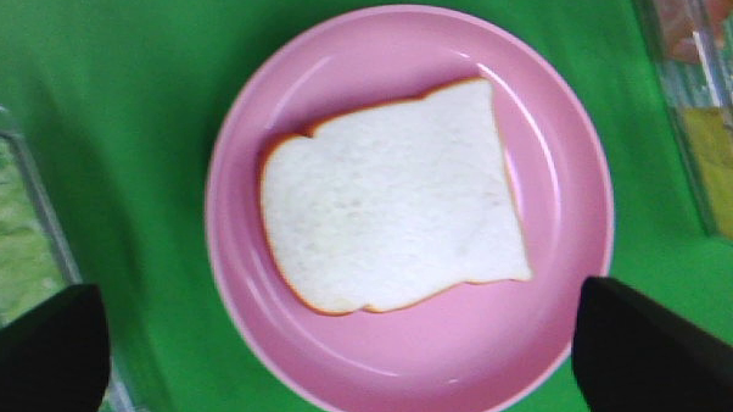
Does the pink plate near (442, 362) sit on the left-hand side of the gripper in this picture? No.
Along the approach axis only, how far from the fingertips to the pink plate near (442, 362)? Approximately 164 mm.
